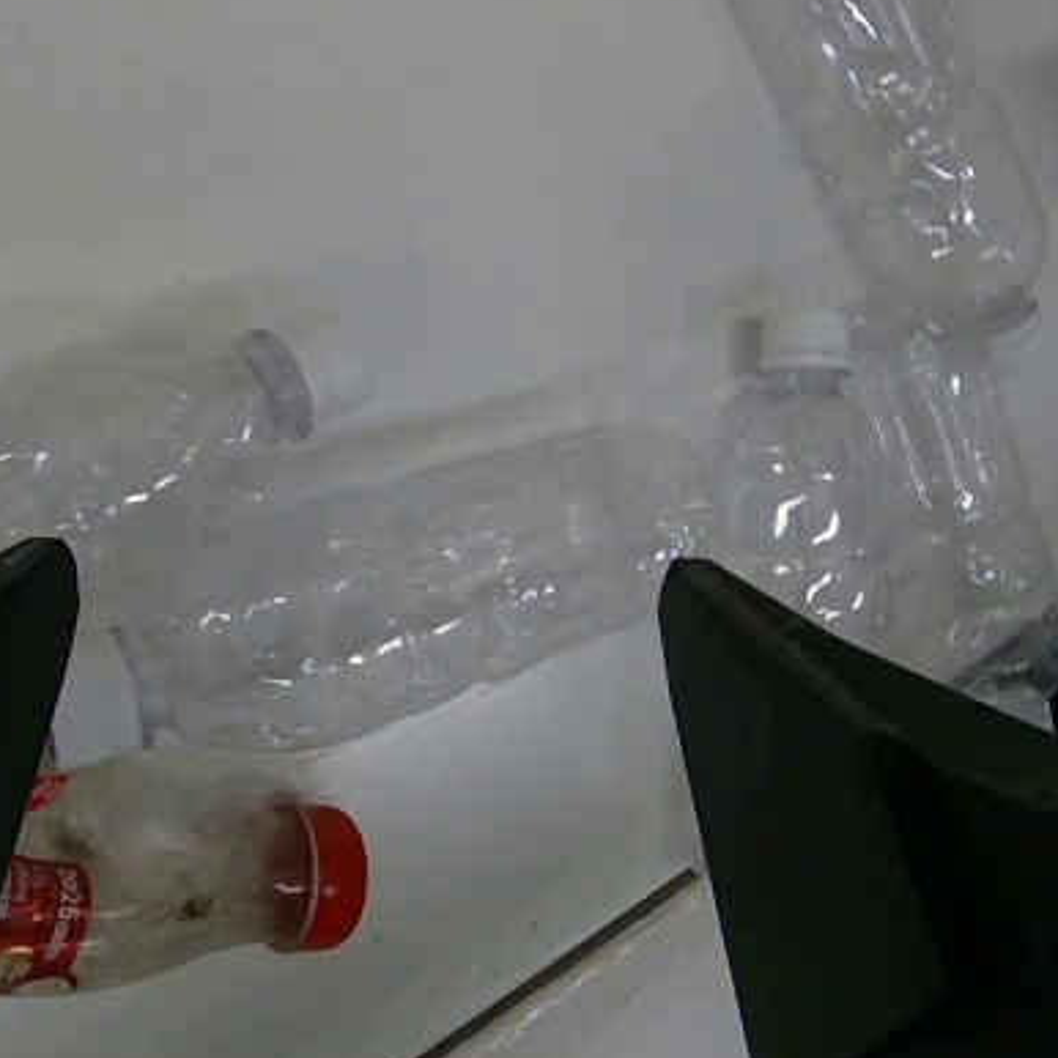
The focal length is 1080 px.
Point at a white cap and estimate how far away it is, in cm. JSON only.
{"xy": [798, 341], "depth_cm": 38.0}
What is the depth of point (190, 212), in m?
0.314
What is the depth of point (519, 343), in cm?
37.1
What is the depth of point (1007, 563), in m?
0.475
